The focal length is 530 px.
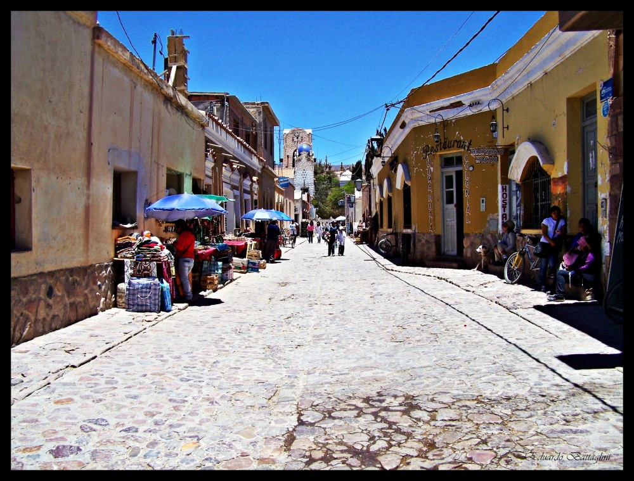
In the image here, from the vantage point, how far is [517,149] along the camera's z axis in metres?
11.9

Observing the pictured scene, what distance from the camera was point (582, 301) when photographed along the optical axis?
333 inches

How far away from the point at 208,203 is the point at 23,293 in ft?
14.9

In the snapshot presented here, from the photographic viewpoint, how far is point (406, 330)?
736cm

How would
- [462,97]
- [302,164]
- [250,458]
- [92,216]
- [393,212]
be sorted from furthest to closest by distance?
1. [302,164]
2. [393,212]
3. [462,97]
4. [92,216]
5. [250,458]

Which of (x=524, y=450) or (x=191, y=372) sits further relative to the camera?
(x=191, y=372)

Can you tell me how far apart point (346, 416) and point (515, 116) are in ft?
33.9

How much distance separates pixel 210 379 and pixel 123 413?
1103 millimetres

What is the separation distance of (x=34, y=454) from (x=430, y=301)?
24.9 feet

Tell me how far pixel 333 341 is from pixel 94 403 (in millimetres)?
3161

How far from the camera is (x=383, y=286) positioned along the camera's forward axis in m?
12.5

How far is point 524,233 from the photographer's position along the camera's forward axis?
11562 millimetres

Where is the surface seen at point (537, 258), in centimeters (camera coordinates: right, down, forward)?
(437, 36, 1045)

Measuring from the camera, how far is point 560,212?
922cm

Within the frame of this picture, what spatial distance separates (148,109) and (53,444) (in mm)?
8522

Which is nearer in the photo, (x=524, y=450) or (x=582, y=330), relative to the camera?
(x=524, y=450)

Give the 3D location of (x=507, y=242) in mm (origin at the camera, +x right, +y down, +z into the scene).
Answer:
(4422, 44, 12227)

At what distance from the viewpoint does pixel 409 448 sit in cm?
356

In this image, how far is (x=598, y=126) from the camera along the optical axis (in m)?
8.23

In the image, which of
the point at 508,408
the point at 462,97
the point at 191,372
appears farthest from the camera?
the point at 462,97

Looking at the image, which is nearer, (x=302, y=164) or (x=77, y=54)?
(x=77, y=54)

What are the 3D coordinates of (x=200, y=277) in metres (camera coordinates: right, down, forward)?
(-2.60, 0.82, 11.77)

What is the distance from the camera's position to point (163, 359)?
5953 millimetres
